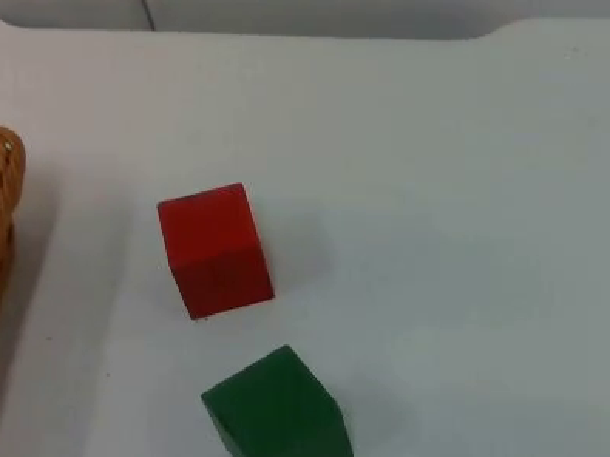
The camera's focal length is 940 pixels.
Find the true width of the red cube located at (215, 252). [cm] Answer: 4.8 cm
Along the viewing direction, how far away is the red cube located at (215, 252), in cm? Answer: 50.1 cm
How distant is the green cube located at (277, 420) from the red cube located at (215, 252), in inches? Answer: 4.5 in
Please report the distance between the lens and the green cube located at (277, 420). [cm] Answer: 43.6 cm
